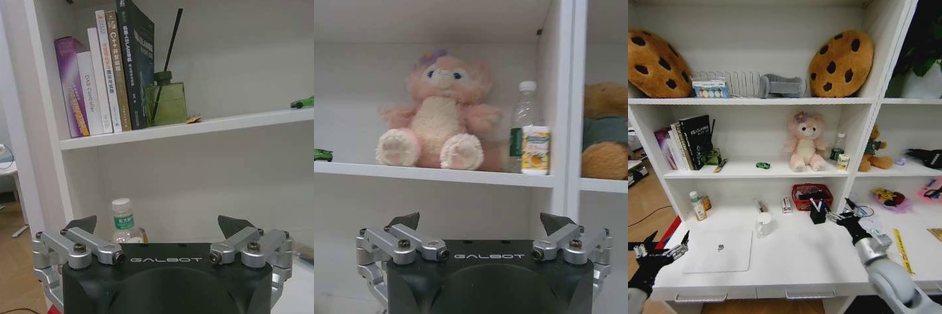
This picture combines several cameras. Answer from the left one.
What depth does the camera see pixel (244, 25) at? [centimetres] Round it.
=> 66 centimetres
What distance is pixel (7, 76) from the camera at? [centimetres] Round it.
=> 72 centimetres
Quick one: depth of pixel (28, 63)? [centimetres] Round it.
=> 72 centimetres
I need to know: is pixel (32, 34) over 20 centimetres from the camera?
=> yes
